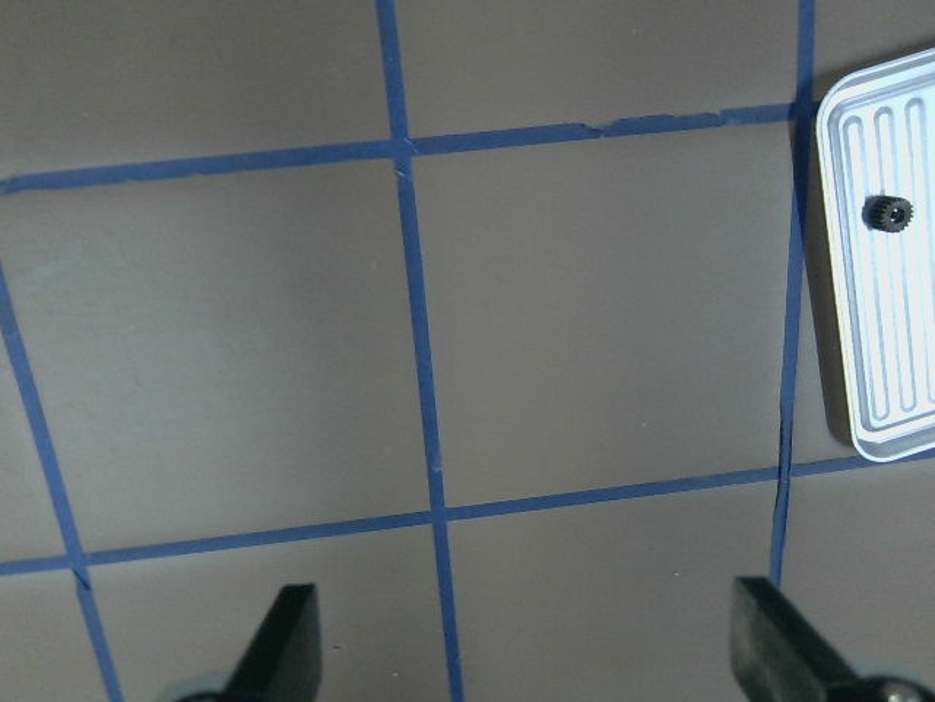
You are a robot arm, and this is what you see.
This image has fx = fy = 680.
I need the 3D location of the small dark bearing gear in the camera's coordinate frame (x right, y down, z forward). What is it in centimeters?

(25.3, -8.2, 41.4)

